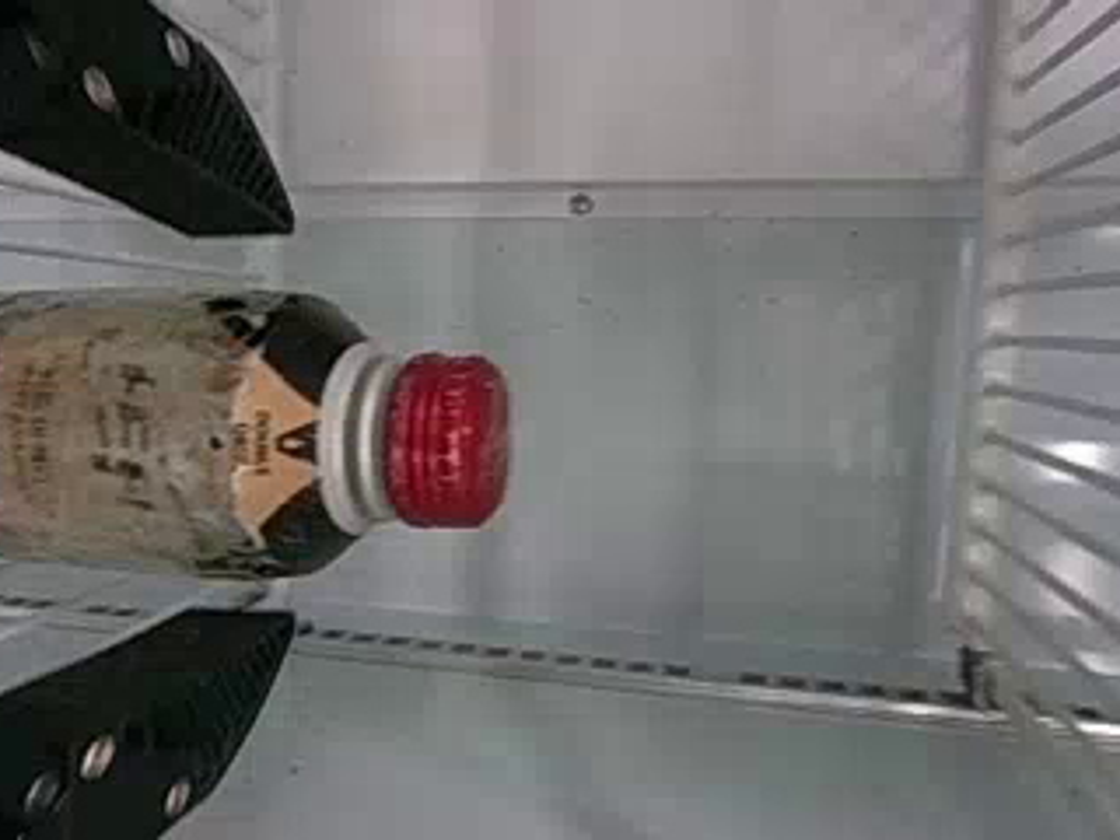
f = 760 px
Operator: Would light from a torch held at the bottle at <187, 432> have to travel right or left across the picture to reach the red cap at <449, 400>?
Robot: right
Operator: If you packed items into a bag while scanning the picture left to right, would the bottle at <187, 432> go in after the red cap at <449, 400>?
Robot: no
